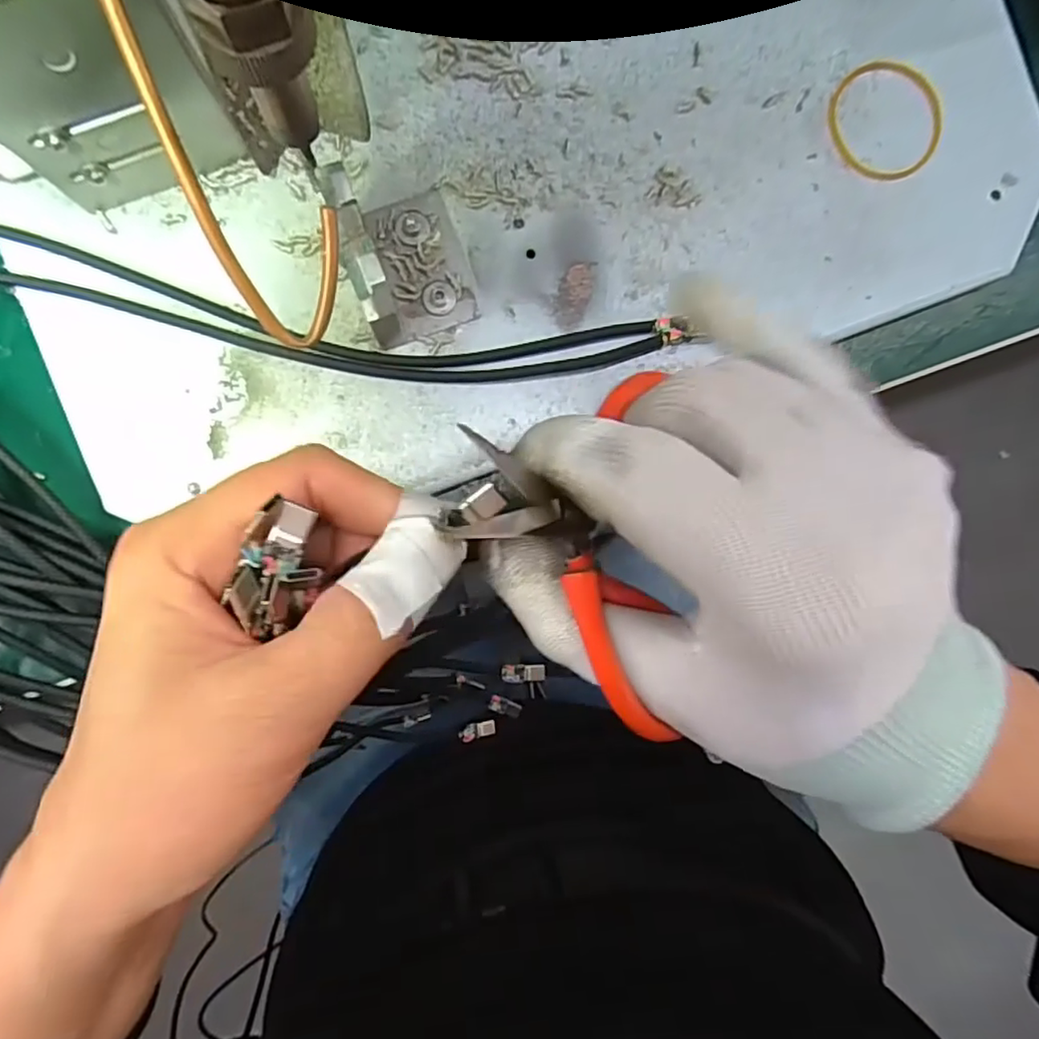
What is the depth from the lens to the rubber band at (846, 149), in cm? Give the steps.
Opposite edges: (884, 61), (884, 181)
Actual size across the view ≈ 4.8 cm
Apparent size = 181 - 61 = 120 px
Focal length ≈ 630 px
Distance = focal length · actual size / apparent size = 630 · 4.8 / 120 = 25.2 cm
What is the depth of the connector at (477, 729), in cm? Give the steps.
Opposite edges: (457, 736), (495, 725)
Actual size across the view ≈ 2.1 cm
Apparent size = √((495 - 457)² + (736 - 725)²) = 40 px
Distance = focal length · actual size / apparent size = 630 · 2.1 / 40 = 33.1 cm
